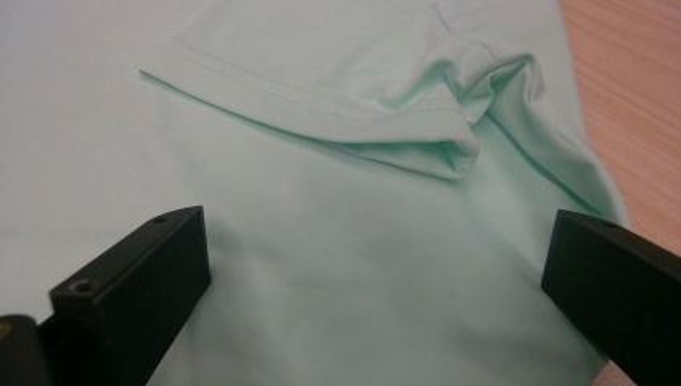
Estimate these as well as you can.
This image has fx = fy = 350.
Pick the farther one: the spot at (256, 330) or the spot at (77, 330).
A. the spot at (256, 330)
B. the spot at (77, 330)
A
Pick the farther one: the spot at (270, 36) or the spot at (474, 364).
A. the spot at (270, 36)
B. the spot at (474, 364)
A
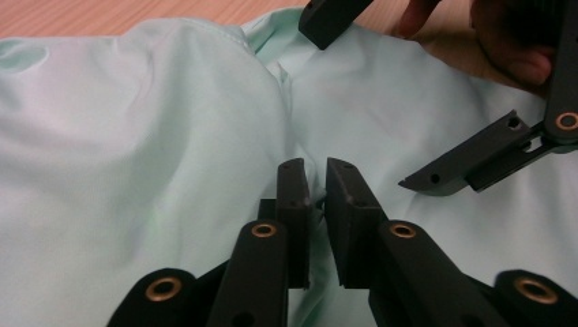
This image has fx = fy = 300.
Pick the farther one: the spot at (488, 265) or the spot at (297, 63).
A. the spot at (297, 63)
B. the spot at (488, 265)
A
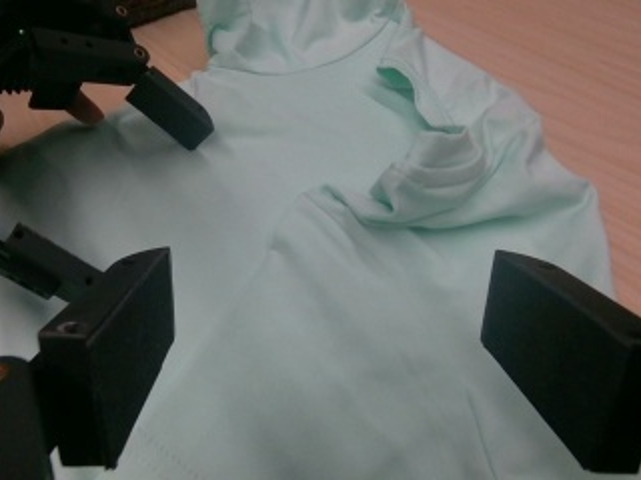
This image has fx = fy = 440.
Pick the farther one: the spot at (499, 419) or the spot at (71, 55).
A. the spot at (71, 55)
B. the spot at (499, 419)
A
